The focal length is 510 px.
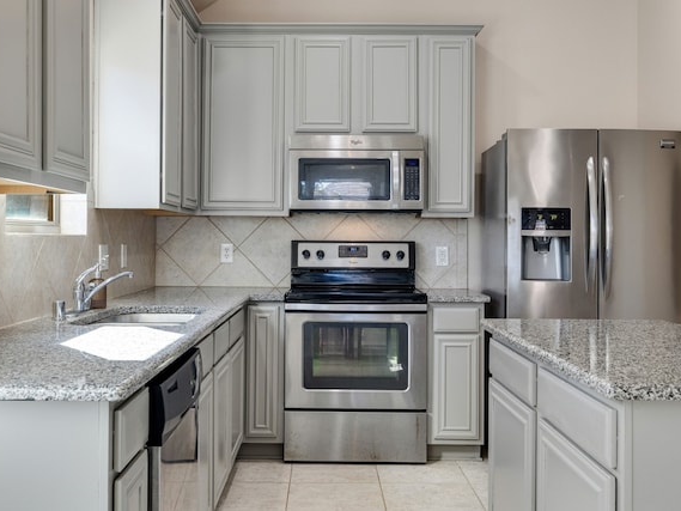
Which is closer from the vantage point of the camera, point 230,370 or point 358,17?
point 230,370

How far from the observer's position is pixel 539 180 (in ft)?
8.85

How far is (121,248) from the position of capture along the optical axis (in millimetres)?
2747

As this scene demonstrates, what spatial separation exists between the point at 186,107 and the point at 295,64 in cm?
69

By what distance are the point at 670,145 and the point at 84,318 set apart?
9.72ft

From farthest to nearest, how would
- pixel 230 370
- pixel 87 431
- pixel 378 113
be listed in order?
pixel 378 113 → pixel 230 370 → pixel 87 431

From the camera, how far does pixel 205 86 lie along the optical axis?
3003 millimetres

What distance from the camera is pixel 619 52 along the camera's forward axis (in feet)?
10.9

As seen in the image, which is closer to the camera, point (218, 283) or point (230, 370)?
point (230, 370)

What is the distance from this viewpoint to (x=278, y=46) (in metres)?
3.00

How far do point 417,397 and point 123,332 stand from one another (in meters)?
1.63

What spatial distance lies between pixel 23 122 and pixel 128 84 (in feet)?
4.03

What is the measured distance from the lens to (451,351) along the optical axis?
282cm

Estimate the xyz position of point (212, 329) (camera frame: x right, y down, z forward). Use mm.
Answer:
(-523, 303, 2092)

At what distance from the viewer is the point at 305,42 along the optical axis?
9.83 ft

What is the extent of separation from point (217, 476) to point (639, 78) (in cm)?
343

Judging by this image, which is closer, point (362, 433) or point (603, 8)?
point (362, 433)

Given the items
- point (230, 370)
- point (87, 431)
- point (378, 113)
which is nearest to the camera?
point (87, 431)

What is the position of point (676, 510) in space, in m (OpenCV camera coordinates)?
(0.72, 0.55, 1.08)

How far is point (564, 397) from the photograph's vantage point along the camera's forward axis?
1.33m

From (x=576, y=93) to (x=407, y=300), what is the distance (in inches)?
73.0

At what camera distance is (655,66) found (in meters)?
3.11

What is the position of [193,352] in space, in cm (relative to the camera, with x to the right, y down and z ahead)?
(-50, 33, 173)
